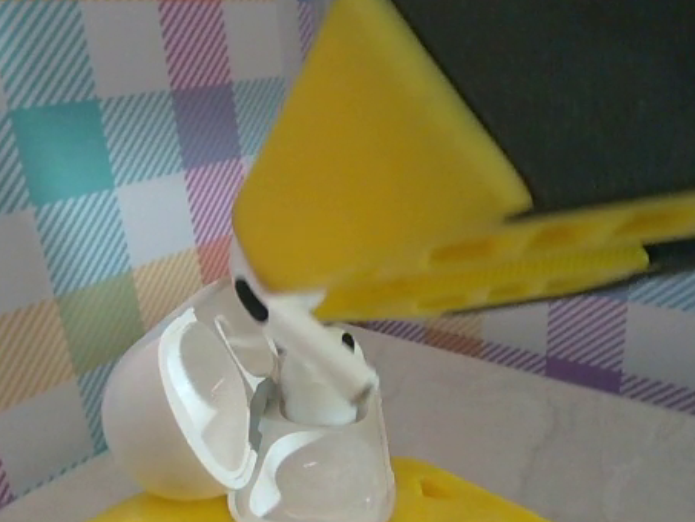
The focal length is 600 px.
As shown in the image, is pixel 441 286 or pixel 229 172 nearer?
pixel 441 286

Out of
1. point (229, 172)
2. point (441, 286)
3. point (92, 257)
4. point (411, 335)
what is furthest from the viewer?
point (411, 335)

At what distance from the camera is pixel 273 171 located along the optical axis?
0.257 feet

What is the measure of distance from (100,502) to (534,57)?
0.570 metres

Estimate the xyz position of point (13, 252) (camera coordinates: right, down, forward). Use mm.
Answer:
(-305, -8, 529)

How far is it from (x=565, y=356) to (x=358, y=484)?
73.1 centimetres

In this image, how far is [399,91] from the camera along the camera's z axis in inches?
2.58

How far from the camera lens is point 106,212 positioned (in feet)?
1.961

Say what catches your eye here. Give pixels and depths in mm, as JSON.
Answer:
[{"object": "white charging case", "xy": [303, 516], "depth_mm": 68}]

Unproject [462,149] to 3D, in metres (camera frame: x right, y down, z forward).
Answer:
(0.012, -0.011, 0.063)

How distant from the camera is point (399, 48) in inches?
2.59

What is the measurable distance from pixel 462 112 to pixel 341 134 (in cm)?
1.5

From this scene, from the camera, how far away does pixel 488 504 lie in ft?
0.239

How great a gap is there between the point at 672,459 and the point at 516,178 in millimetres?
573

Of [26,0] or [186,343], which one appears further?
[26,0]

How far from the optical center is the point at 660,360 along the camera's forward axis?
0.680 meters

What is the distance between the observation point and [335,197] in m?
0.073

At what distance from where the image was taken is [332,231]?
0.243 feet
